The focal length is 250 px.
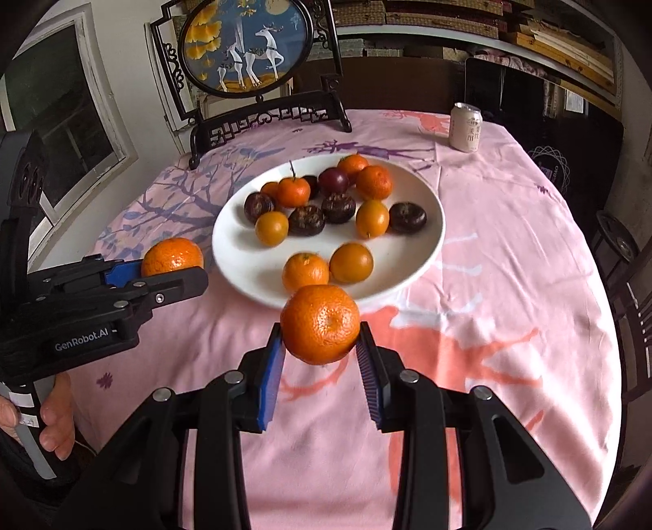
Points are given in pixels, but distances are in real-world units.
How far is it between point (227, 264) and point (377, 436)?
0.200 m

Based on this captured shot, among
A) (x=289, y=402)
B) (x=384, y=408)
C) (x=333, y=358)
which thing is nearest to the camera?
(x=384, y=408)

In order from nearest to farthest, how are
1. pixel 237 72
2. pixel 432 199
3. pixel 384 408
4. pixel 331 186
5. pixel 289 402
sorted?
pixel 384 408
pixel 289 402
pixel 432 199
pixel 331 186
pixel 237 72

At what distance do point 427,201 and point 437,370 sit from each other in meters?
0.183

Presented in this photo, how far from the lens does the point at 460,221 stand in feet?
0.872

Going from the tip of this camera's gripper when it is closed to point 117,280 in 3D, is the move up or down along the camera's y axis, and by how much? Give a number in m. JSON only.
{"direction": "up", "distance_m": 0.027}

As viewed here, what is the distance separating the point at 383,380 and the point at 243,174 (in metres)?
0.431

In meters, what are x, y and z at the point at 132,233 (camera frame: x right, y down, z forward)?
(-0.362, -0.062, 0.373)

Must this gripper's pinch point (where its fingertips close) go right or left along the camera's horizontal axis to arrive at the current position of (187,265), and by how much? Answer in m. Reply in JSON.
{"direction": "left", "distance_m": 0.084}

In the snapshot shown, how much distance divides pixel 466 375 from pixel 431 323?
0.055 metres

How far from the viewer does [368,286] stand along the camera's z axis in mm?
220

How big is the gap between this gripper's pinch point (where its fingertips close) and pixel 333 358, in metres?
0.022

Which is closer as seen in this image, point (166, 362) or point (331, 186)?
point (166, 362)

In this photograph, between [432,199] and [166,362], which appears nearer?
[166,362]

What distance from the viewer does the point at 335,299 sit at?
112 mm

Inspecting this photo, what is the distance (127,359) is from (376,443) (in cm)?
26.5

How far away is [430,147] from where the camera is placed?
1.316ft

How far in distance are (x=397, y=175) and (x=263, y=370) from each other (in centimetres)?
29.2

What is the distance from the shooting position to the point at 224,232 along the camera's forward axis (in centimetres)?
27.0

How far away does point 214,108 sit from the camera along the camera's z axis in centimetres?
120.3

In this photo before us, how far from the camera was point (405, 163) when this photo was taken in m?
0.358

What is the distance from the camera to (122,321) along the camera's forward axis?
7.4 centimetres

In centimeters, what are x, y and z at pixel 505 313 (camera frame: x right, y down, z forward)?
(16.9, 4.3, 18.4)

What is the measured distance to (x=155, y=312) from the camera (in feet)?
0.798

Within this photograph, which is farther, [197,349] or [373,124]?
[373,124]

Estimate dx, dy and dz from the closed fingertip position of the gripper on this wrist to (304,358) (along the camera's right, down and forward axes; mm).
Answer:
(-9, 5, -21)

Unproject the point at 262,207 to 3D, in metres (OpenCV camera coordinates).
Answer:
(-0.070, -0.068, 0.280)
